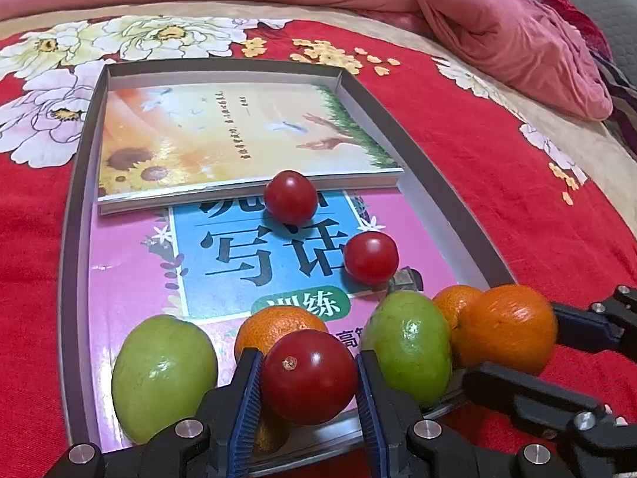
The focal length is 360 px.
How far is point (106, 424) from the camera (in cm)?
12.0
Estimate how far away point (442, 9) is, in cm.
53.3
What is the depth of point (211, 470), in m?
0.07
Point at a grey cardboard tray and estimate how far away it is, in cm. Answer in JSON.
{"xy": [459, 236], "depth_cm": 22.5}
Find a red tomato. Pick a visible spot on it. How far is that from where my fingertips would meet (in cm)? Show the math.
Where the fingertips would meet: at (312, 361), depth ~ 13.1 cm
Red tomato: at (308, 372), depth ~ 10.2 cm
Ahead = object depth - fingertip depth = 10.2 - 13.1 = -2.9 cm
Right of the fingertips ~ -0.1 cm
Down from the fingertips ~ -0.4 cm
Straight-line distance = sqrt(ahead**2 + right**2 + down**2) = sqrt((-2.9)**2 + (-0.1)**2 + (-0.4)**2) = 2.9 cm
